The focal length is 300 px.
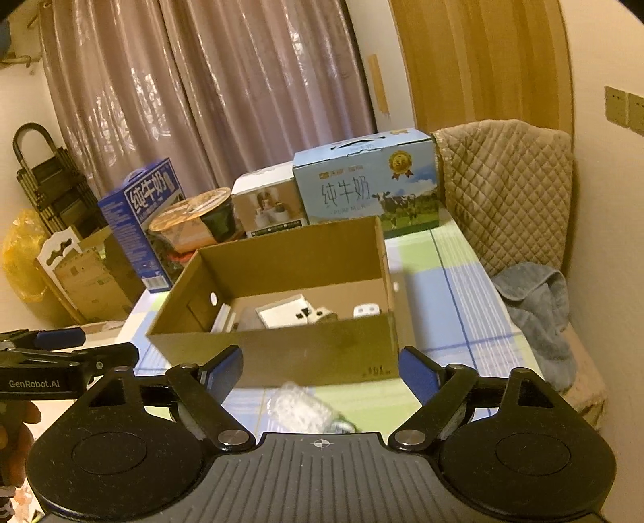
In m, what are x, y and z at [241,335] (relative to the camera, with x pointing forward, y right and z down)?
(0.333, -0.093, 0.065)

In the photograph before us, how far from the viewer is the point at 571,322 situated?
0.754 m

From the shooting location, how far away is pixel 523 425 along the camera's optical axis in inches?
2.07

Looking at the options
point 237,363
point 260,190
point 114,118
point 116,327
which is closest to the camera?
point 237,363

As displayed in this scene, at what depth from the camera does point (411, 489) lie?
4.2 centimetres

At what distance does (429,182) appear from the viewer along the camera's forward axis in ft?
1.819

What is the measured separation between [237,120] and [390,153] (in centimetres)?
113.9

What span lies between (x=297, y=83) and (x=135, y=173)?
0.970 meters

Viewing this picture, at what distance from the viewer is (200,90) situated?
119.1cm

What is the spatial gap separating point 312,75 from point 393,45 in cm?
76.4

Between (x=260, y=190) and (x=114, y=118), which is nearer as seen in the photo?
(x=260, y=190)

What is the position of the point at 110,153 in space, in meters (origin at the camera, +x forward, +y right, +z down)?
(1.400, -1.305, -0.772)

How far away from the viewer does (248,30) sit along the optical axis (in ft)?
3.421

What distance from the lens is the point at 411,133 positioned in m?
0.546

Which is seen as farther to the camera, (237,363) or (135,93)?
(135,93)

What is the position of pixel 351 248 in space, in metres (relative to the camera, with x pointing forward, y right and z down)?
(0.500, 0.048, -0.050)

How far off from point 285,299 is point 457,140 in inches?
20.11

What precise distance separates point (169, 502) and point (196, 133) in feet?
5.469

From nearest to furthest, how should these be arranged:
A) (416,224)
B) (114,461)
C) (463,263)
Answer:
(114,461)
(463,263)
(416,224)

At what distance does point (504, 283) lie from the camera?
71.0cm

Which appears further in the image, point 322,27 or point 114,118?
point 114,118

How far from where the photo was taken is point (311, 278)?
54.9cm

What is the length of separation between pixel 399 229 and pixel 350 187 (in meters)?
0.144
